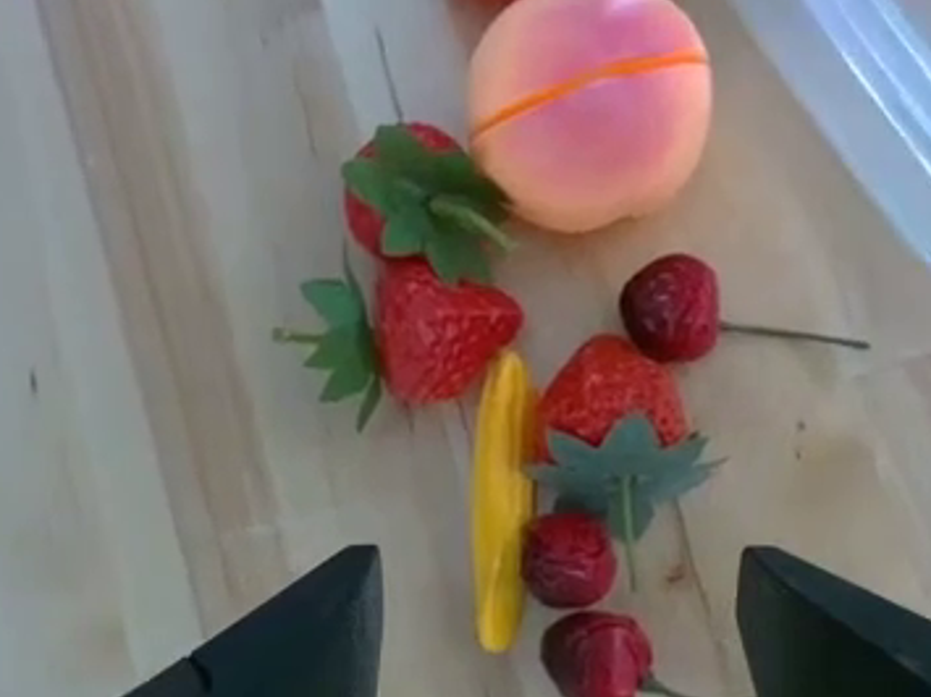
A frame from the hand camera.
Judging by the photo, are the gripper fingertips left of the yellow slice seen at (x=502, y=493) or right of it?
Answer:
right
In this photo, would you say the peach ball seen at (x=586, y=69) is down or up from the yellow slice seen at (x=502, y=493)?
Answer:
up
